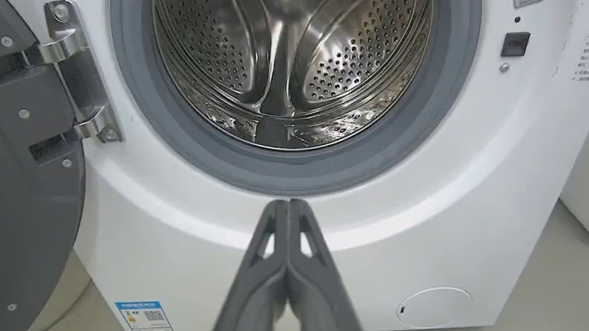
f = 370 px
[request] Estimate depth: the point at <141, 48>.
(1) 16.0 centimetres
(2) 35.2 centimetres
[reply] 2
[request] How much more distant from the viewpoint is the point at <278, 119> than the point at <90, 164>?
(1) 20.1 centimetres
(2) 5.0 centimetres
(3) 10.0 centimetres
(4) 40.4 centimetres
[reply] 3
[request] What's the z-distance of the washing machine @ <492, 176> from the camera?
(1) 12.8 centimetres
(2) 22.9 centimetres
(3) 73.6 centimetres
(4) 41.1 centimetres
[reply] 4
